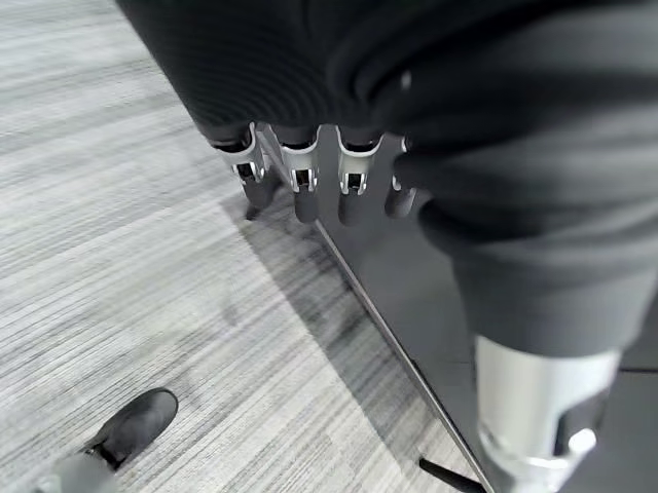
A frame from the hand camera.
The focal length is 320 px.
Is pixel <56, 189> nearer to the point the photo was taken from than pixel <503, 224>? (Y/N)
N
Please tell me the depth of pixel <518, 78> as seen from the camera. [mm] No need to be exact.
49 millimetres
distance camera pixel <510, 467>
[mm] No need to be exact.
97 millimetres
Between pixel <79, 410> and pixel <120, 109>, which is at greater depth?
Pixel <120, 109>
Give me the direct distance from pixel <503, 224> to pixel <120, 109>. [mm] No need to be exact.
725 millimetres
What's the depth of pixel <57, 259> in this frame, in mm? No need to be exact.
491 millimetres
